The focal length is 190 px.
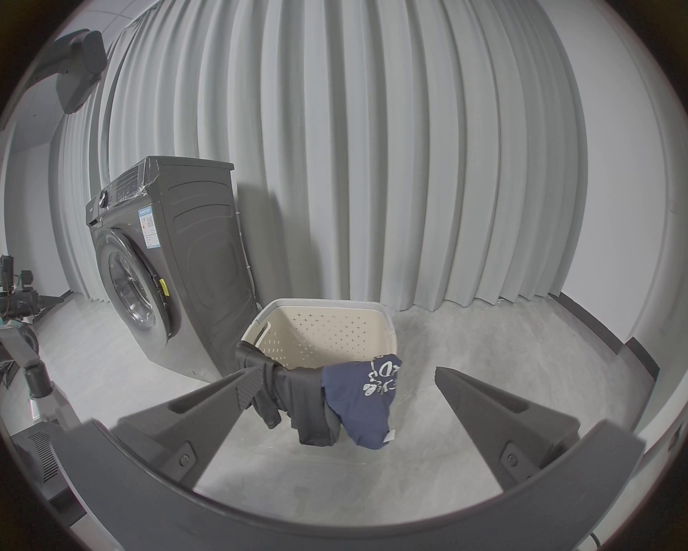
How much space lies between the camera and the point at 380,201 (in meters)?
0.84

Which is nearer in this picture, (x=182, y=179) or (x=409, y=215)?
(x=182, y=179)

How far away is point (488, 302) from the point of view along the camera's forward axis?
1.09 meters

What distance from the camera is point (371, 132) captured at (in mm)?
677

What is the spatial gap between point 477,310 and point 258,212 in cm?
140.7

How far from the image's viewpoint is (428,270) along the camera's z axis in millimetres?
986

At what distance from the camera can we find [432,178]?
2.643 feet

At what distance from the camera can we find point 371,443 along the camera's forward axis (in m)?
0.36

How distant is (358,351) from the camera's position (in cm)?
64.8

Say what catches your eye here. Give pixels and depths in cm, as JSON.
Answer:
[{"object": "basket", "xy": [323, 330], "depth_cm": 63.0}, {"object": "clothes", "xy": [300, 402], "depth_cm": 37.0}]

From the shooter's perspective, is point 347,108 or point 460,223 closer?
point 347,108

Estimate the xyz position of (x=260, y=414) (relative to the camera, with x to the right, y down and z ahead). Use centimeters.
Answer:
(-22.6, 37.4, 40.4)

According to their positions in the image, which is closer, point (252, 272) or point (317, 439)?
point (317, 439)

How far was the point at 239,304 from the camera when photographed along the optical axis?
2.385 feet

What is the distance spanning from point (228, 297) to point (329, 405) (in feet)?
1.79

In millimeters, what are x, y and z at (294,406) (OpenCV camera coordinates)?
(-120, 312, 380)

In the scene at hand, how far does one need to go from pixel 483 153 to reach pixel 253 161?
114.4 cm

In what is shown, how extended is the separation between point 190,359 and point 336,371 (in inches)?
23.96
